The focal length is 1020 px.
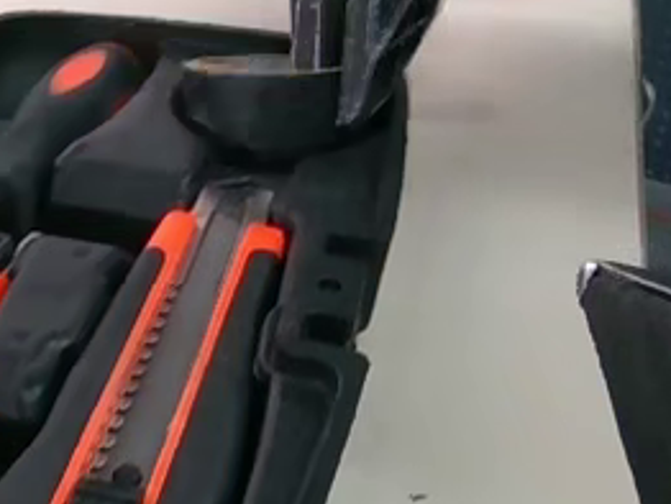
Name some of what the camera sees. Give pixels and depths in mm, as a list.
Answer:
- roll (257, 103): 254 mm

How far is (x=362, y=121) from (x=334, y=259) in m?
0.06

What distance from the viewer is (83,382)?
184 millimetres

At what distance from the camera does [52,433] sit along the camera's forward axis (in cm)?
17.4

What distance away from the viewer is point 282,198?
237 mm

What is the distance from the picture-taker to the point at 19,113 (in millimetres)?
261

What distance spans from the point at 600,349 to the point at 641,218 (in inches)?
6.98

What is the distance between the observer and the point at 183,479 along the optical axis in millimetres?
166

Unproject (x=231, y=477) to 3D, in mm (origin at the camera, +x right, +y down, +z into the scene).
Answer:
(-17, 38, 168)

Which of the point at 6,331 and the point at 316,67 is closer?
the point at 6,331

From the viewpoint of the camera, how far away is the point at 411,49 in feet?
0.86

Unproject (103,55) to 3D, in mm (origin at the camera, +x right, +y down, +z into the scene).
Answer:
(-68, -58, 290)

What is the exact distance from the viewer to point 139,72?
29.5 cm

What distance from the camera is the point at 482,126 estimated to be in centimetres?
31.2

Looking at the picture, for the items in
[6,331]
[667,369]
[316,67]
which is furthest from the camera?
[316,67]

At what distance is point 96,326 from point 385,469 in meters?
0.06

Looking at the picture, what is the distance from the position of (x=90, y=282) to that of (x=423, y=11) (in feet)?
0.37
